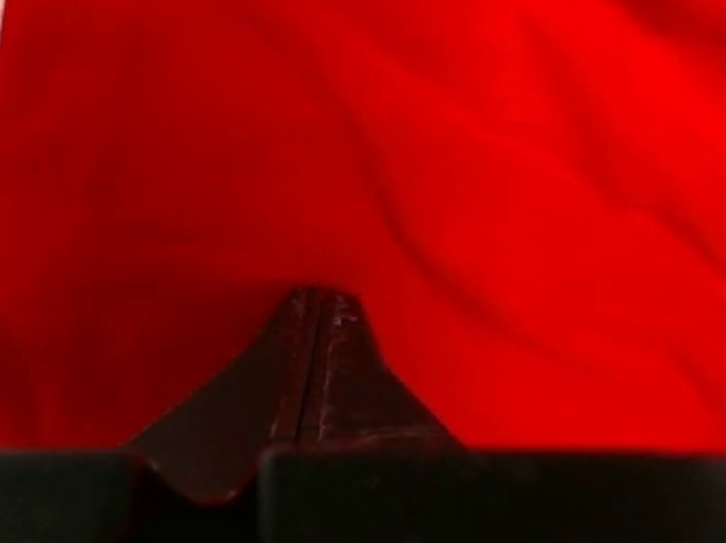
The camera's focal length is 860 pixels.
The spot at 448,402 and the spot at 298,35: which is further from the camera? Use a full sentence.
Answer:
Comparing how far the spot at 448,402 and the spot at 298,35 are from the camera, the farther is the spot at 448,402.
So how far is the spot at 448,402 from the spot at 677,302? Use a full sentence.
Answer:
The segment joining the spot at 448,402 and the spot at 677,302 has a length of 4.8 centimetres.
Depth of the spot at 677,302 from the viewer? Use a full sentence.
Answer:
The depth of the spot at 677,302 is 16.4 centimetres.
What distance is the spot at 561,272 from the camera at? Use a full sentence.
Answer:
The picture puts the spot at 561,272 at a depth of 15.7 centimetres.
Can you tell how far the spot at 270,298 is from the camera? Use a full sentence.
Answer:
The spot at 270,298 lies at roughly 15.2 centimetres from the camera.
